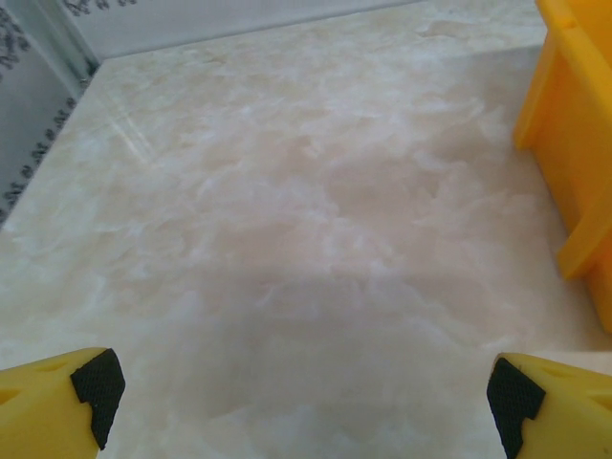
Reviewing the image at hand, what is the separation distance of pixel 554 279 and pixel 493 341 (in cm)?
4.7

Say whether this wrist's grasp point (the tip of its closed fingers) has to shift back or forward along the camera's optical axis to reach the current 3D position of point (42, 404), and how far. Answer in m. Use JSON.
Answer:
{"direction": "back", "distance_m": 0.026}

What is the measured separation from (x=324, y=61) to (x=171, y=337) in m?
0.266

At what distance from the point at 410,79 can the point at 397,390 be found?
23.6 centimetres

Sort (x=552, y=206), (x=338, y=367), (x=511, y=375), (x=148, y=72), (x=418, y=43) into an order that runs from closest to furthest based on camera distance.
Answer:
(x=511, y=375) → (x=338, y=367) → (x=552, y=206) → (x=418, y=43) → (x=148, y=72)

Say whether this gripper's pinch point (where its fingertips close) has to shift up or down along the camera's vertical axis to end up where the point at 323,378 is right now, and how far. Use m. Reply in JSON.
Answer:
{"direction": "down", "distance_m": 0.037}

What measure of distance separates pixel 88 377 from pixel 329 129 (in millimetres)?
241

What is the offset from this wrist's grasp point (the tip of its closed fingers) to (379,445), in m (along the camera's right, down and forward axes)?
(0.034, 0.058, 0.068)

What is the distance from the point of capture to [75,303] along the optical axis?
0.790ft

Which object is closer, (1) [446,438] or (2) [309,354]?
(1) [446,438]

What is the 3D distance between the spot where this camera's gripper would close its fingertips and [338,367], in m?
0.098

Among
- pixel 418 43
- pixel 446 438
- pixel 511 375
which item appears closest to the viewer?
pixel 511 375

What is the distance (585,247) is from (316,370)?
13.4cm

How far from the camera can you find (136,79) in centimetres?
39.3

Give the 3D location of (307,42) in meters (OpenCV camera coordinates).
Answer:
(0.008, -0.185, 0.363)

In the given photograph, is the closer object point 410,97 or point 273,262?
point 273,262

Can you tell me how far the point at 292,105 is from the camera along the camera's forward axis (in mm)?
311

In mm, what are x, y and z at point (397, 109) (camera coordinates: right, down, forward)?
(73, -93, 282)

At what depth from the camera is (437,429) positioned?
0.161 meters

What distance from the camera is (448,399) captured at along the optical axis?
0.167 meters

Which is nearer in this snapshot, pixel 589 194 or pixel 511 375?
pixel 511 375

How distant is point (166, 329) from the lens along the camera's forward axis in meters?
0.216

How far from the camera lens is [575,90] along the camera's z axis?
17.2 centimetres

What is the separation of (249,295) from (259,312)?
13 mm

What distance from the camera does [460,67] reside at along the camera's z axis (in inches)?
11.61

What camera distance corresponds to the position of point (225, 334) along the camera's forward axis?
0.207 meters

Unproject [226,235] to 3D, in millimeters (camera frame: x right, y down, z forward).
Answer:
(-48, 2, 247)
